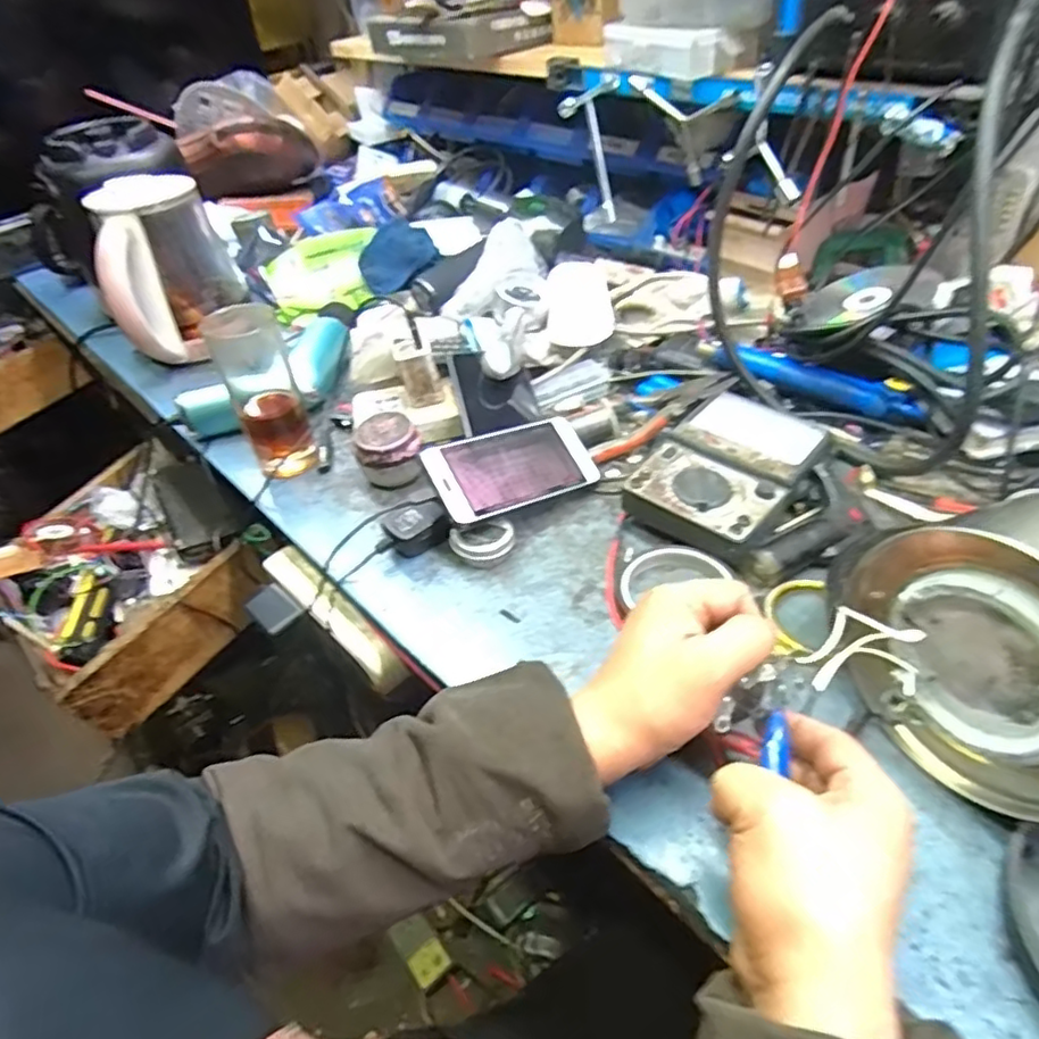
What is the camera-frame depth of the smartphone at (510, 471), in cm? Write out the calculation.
Edge pixels: (434, 489), (583, 444)
Actual size across the line of sight ≈ 13.5 cm
Apparent size = √((583 - 434)² + (489 - 444)²) = 156 px
Focal length ≈ 680 px
Depth = focal length · actual size / apparent size = 680 · 13.5 / 156 = 58.8 cm
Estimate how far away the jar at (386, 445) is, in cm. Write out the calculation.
Edge pixels: (386, 411), (386, 490)
Actual size across the line of sight ≈ 7.4 cm
Apparent size = 490 - 411 = 79 px
Depth = focal length · actual size / apparent size = 680 · 7.4 / 79 = 63.7 cm
